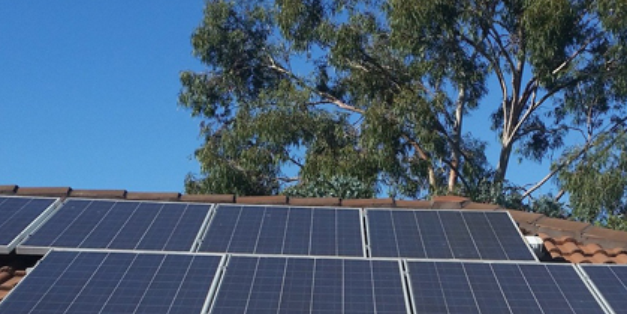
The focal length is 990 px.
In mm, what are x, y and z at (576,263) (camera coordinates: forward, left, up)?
(9478, -2535, -1031)

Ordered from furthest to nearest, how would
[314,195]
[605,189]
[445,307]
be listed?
[605,189] → [314,195] → [445,307]

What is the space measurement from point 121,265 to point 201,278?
0.80 meters

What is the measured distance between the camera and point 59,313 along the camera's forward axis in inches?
310

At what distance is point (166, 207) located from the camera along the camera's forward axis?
35.4ft

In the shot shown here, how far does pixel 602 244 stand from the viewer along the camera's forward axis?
1063cm

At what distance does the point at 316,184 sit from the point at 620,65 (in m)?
8.90

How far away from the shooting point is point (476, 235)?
33.1ft

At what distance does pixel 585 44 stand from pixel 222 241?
17146 millimetres

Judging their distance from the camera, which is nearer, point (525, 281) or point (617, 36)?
point (525, 281)

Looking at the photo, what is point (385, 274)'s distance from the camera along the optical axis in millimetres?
8712

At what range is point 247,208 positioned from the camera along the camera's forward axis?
10738mm

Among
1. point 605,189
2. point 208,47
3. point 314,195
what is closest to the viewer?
point 314,195

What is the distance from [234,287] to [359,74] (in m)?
17.8

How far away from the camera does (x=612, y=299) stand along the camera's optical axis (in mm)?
8386

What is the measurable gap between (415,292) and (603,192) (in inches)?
601

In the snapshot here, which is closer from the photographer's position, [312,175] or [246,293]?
[246,293]

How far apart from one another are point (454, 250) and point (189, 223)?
2.70 meters

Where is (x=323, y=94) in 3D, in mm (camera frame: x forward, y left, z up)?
(27376, -290, 1714)

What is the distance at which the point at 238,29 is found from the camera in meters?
28.1

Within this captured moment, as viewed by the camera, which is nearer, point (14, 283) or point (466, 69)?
point (14, 283)

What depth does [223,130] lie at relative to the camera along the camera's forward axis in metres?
26.7

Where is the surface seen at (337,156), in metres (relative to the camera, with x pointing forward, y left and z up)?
(24.13, -0.58, 0.02)
